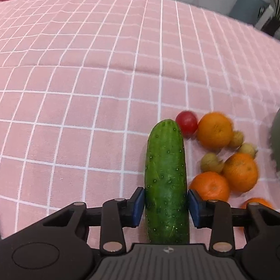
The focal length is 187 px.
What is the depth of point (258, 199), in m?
0.190
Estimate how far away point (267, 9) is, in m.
1.182
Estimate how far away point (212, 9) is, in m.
1.272
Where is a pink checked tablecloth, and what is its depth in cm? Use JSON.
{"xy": [79, 68], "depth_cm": 22.2}
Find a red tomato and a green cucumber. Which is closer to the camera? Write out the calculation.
Red tomato: pixel (186, 121), depth ≈ 20.9 cm
Green cucumber: pixel (166, 179), depth ≈ 13.5 cm
Compare the depths: 13.5 < 20.9
Answer: green cucumber
